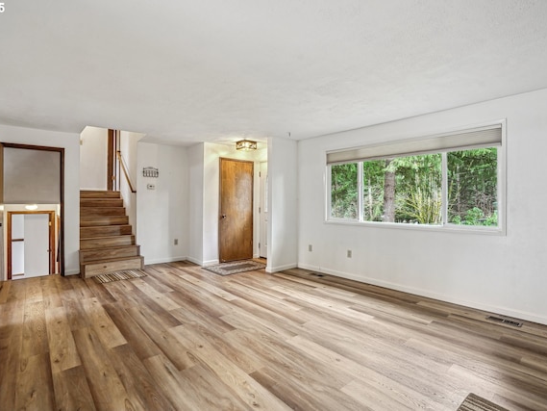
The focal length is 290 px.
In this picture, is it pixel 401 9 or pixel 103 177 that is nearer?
pixel 401 9

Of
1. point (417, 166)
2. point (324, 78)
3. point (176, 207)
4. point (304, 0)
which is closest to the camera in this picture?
point (304, 0)

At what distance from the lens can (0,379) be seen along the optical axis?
2.00 m

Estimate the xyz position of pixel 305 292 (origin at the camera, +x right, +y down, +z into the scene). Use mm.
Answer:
(434, 1193, 4060)

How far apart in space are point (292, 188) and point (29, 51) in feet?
13.2

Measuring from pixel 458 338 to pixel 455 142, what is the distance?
87.6 inches

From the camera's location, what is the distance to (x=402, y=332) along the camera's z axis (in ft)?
9.26

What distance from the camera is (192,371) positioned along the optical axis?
7.02ft

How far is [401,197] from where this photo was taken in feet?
13.8

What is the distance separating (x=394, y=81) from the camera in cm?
276

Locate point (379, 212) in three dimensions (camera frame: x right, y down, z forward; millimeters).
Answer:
(1587, 101, 4453)

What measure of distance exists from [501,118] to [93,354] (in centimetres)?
456

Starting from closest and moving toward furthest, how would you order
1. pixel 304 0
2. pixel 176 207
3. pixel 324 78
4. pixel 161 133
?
pixel 304 0 < pixel 324 78 < pixel 161 133 < pixel 176 207

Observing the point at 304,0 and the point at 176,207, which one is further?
the point at 176,207

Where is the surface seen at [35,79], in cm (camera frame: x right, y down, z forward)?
(-222, -117, 269)

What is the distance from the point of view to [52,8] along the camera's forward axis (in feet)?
5.58

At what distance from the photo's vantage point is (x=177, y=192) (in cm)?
610

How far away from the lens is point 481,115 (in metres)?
3.37

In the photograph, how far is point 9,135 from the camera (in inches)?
171

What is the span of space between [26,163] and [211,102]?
4.98 metres

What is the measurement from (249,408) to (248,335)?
0.98 meters

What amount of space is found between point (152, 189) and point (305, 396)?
16.2 feet
